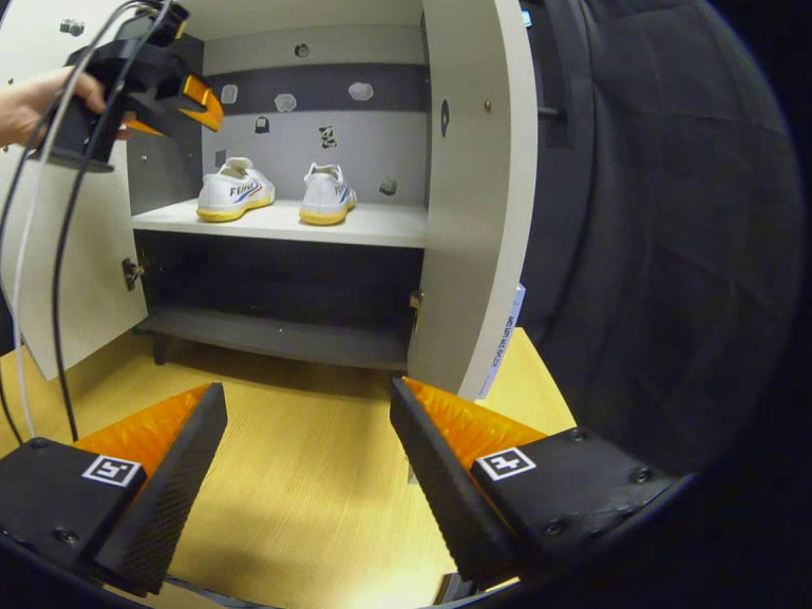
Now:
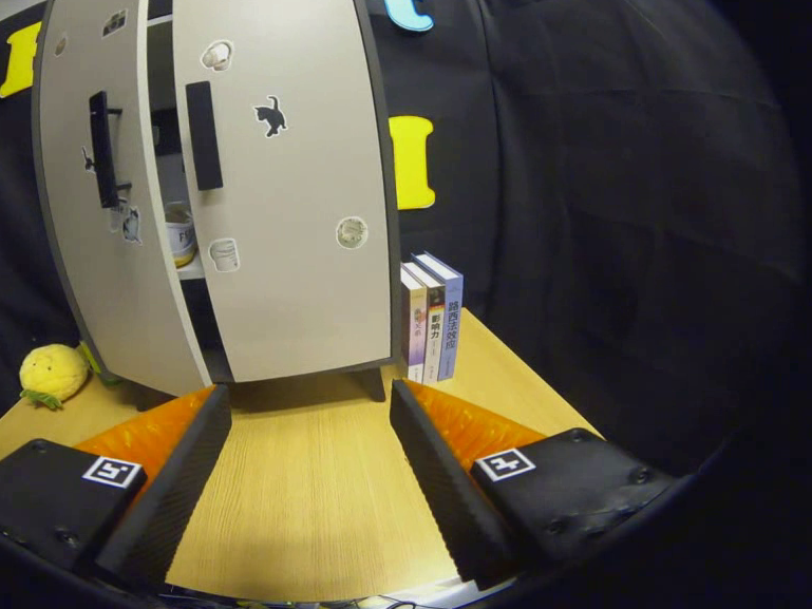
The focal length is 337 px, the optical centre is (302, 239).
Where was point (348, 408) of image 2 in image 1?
[368, 408]
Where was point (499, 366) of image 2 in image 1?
[538, 399]
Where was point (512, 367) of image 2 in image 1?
[550, 403]
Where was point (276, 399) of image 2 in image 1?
[298, 381]
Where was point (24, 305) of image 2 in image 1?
hidden
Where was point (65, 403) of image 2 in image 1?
hidden
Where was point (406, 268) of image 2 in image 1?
hidden
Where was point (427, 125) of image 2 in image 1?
hidden
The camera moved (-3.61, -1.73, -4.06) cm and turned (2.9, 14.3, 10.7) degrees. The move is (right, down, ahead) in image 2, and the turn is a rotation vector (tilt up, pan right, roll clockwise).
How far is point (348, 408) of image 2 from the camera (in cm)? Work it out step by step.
Same point in image 1: (368, 408)
Lens distortion: too large to triangulate
Depth ≈ 52.4 cm
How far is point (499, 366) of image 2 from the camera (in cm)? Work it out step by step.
Same point in image 1: (538, 399)
Lens distortion: too large to triangulate
Depth ≈ 54.2 cm
